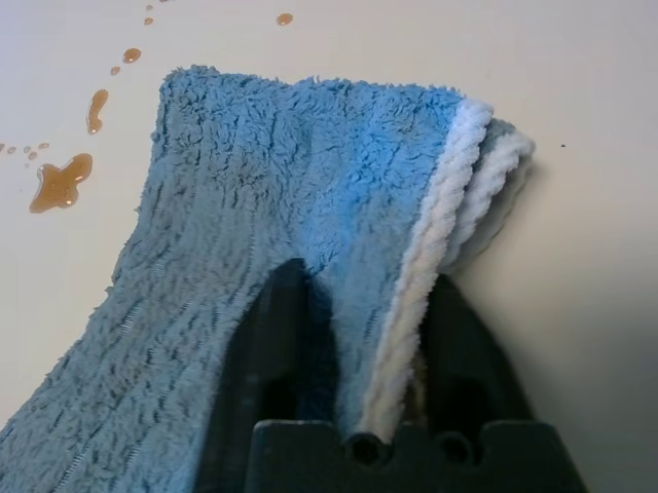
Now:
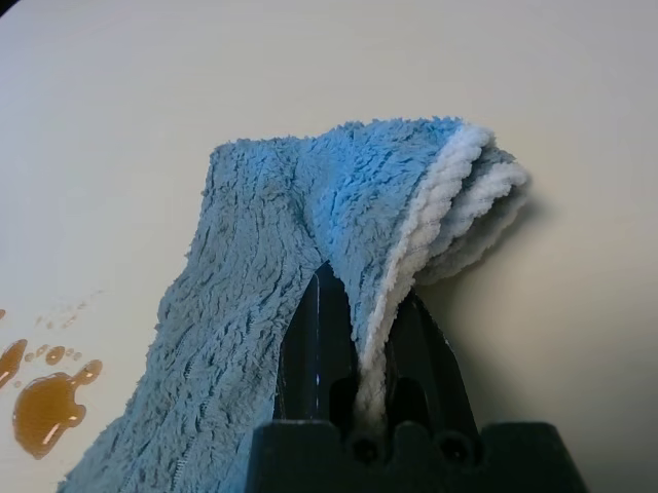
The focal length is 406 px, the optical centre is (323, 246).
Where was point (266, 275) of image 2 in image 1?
moved
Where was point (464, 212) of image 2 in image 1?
moved
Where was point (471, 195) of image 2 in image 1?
moved
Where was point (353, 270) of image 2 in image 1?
moved
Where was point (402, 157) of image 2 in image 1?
moved
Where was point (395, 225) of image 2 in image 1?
moved
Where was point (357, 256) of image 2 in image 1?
moved
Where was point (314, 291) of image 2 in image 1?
on the gripper
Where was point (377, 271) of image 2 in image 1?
moved
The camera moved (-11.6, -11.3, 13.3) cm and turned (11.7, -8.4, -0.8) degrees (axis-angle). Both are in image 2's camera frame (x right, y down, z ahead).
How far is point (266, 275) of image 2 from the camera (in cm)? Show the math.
In image 1: it moved, so can't triangulate
Depth: about 12.0 cm
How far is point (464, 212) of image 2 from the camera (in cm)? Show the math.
In image 1: it moved, so can't triangulate
Depth: about 10.2 cm
